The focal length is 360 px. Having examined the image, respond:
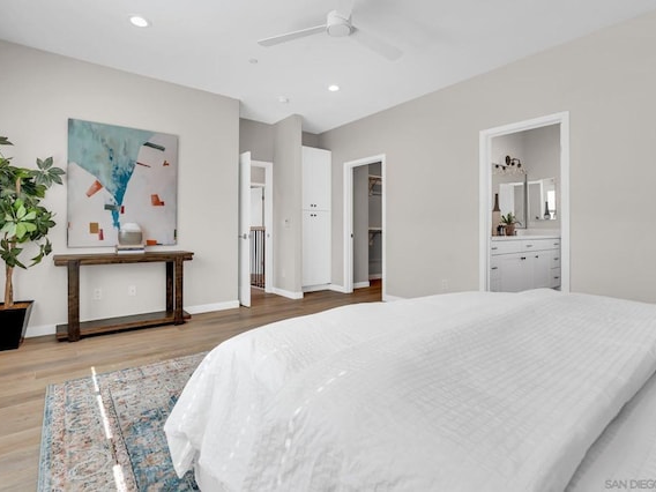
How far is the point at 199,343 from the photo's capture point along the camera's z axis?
308 centimetres

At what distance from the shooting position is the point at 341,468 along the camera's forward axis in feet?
2.07

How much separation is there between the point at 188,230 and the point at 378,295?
2.89 meters

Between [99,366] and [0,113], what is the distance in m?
2.43

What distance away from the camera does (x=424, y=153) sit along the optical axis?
14.4 ft

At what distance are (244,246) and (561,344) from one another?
391cm

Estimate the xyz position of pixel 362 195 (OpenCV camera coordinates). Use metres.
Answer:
(0.59, -0.88, 6.32)

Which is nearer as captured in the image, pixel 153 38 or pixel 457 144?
pixel 153 38

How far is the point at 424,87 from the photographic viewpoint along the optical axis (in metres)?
4.14

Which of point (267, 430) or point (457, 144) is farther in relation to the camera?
point (457, 144)

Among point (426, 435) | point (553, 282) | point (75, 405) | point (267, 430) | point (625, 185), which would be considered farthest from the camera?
point (553, 282)

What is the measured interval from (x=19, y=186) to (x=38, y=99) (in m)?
0.93

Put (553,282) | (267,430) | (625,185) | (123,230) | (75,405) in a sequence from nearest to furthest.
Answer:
(267,430)
(75,405)
(625,185)
(123,230)
(553,282)

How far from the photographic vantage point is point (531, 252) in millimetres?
4582

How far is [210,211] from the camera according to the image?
4.28m

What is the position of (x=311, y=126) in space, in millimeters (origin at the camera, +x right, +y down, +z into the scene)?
(-265, -1877, 5664)

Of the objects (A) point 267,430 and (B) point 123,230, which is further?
(B) point 123,230

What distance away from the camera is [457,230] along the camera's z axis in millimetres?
4067

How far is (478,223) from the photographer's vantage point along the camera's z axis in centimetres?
387

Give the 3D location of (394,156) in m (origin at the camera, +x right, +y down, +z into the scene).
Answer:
(0.87, -1.17, 4.75)

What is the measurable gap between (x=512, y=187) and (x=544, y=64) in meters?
2.46

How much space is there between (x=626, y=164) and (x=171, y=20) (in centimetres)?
377

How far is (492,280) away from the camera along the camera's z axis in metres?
3.99
